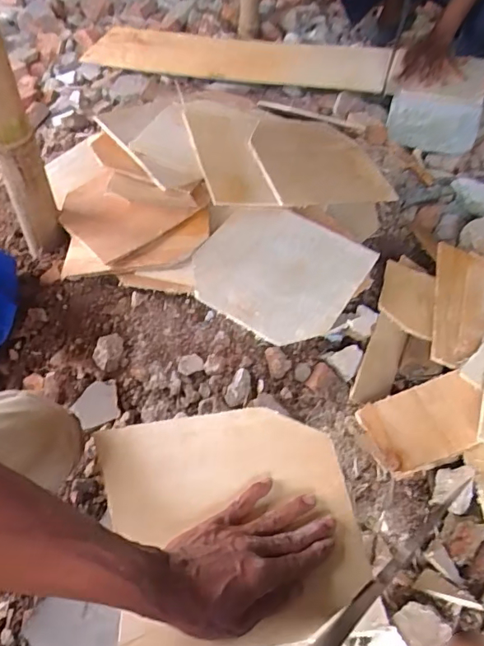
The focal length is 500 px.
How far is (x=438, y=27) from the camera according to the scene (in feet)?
3.644

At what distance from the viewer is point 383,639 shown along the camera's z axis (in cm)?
49.0

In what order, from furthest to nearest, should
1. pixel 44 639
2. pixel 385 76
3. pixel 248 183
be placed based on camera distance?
pixel 385 76 → pixel 248 183 → pixel 44 639

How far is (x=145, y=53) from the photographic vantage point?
1303 mm

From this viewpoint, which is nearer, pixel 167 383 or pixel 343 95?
pixel 167 383

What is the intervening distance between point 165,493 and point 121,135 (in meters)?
0.603

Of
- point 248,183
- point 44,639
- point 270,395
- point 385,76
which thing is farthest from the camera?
point 385,76

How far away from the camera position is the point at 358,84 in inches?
44.08

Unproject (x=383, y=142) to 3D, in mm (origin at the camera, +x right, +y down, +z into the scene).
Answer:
(317, -403, 1121)

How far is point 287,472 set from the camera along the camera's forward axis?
1.661 feet

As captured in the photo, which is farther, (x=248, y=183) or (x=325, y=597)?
(x=248, y=183)

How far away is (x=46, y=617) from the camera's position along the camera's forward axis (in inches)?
17.22

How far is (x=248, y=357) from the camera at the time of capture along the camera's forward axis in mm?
688

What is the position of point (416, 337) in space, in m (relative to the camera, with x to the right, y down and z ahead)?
(0.248, 0.020, 0.708)

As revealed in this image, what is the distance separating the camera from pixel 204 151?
0.787 meters

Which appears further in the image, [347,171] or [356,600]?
[347,171]

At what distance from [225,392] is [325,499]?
0.718ft

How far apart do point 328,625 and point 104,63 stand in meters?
1.453

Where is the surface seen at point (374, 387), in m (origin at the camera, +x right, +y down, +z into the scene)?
(0.185, 0.090, 0.695)

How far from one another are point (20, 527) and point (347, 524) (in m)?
0.297

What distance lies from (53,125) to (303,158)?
2.243 ft

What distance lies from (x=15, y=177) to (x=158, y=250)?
0.220 m

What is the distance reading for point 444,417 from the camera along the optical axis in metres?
0.643
